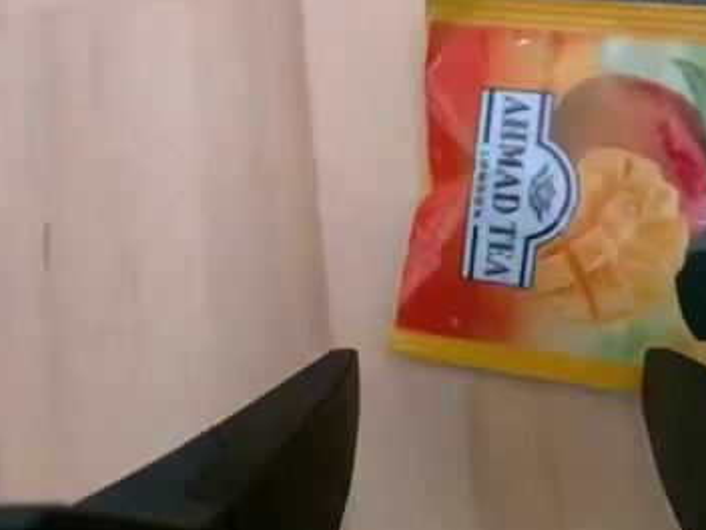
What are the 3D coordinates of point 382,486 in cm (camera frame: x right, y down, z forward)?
(0.6, 4.0, 11.7)

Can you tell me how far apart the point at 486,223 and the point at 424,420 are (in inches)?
1.45

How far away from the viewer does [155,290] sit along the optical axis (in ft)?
0.425

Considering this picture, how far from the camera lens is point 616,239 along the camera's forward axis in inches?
4.10

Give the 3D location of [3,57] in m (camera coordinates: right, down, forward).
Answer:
(-0.069, -0.041, 0.140)

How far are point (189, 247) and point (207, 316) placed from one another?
13mm

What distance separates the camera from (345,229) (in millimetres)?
121

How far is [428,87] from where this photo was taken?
0.118 meters

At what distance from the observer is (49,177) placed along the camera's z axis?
136 mm

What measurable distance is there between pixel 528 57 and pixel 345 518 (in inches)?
3.48

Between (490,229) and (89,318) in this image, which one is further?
(89,318)

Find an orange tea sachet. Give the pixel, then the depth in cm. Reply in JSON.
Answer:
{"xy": [652, 183], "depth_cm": 10.3}

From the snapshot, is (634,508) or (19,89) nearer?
(634,508)

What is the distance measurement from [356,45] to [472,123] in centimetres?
2.8

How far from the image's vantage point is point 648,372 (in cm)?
10.0

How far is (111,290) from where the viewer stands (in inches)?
5.18

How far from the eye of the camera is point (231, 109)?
0.128 meters
